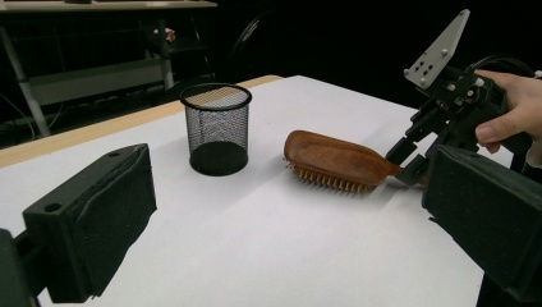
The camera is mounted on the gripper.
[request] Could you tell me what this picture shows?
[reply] A wooden hairbrush and a black mesh cup sit on a white surface, with a hand-held black gripper at the brush's handle and dark gripper jaws in the foreground.
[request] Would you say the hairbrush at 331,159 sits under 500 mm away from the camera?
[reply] Yes
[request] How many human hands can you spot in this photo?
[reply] There is one human hand in view.
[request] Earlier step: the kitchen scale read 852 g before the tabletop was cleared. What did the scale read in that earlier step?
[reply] 852 g
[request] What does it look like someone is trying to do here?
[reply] Gripping a hairbrush by its handle
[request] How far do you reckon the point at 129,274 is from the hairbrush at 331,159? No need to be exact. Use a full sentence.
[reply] The segment joining the point at 129,274 and the hairbrush at 331,159 has a length of 247 mm.
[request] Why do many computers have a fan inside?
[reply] The fan moves air through the computer to keep its parts from overheating.
